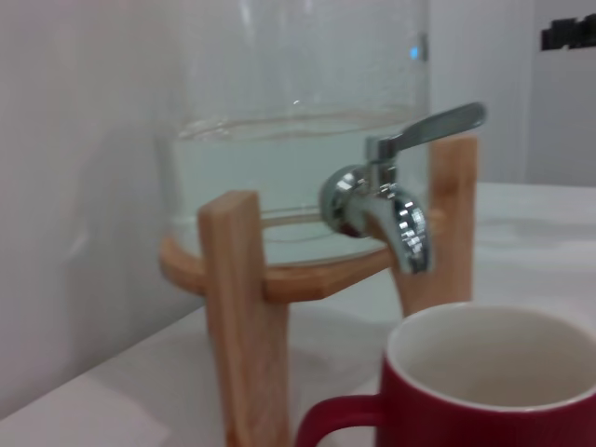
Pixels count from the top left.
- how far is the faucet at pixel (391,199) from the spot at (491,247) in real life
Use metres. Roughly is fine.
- Around 0.35m
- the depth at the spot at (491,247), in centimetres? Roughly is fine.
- Around 54cm
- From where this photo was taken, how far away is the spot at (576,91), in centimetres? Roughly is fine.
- Around 105cm
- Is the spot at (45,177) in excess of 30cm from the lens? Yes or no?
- Yes
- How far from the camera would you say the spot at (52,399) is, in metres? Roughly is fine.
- Around 0.36m
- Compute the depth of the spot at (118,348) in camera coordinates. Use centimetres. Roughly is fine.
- Around 42cm
